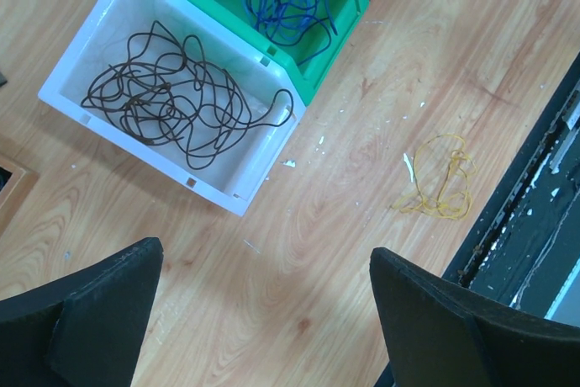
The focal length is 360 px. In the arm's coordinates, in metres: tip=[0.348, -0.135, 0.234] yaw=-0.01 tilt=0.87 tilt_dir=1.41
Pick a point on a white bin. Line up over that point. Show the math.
White bin: pixel (229, 181)
Spot straight below the gripper: (228, 219)
Offset right in the picture ≈ -0.001 m
Offset up in the picture ≈ 0.037 m
Picture right, in the arm's axes = (cos(yaw), sin(yaw)) = (cos(-0.01), sin(-0.01)) = (1.000, -0.010)
Picture up, in the arm's axes = (-sin(yaw), cos(yaw)) = (0.010, 1.000)
Move = offset right × picture right + offset up × picture up = -0.001 × (1.000, -0.010) + 0.037 × (0.010, 1.000) = (-0.001, 0.037) m
New position = tip + move = (0.348, -0.135) + (-0.001, 0.037) = (0.347, -0.098) m
Length of the move = √((-0.001)² + 0.037²) = 0.037 m
Already lined up (within 0.02 m)? 0.037 ≥ 0.02, so no
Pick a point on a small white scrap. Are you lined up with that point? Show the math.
Small white scrap: pixel (407, 160)
Spot straight below the gripper: (228, 219)
Offset right in the picture ≈ 0.197 m
Offset up in the picture ≈ 0.067 m
Picture right, in the arm's axes = (cos(yaw), sin(yaw)) = (cos(-0.01), sin(-0.01)) = (1.000, -0.010)
Picture up, in the arm's axes = (-sin(yaw), cos(yaw)) = (0.010, 1.000)
Move = offset right × picture right + offset up × picture up = 0.197 × (1.000, -0.010) + 0.067 × (0.010, 1.000) = (0.198, 0.065) m
New position = tip + move = (0.348, -0.135) + (0.198, 0.065) = (0.546, -0.070) m
Length of the move = √(0.198² + 0.065²) = 0.208 m
Lined up (within 0.02 m)? 0.208 ≥ 0.02, so no
